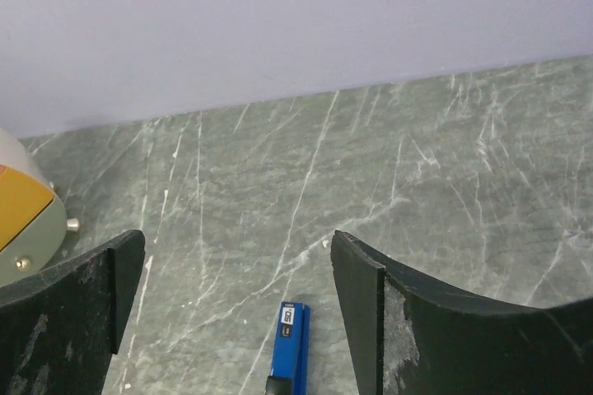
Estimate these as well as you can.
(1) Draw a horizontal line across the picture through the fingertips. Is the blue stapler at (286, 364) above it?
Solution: no
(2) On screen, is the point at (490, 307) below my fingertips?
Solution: yes
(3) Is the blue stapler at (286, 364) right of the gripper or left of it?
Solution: right
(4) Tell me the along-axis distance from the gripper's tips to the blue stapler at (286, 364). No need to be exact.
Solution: approximately 2 cm
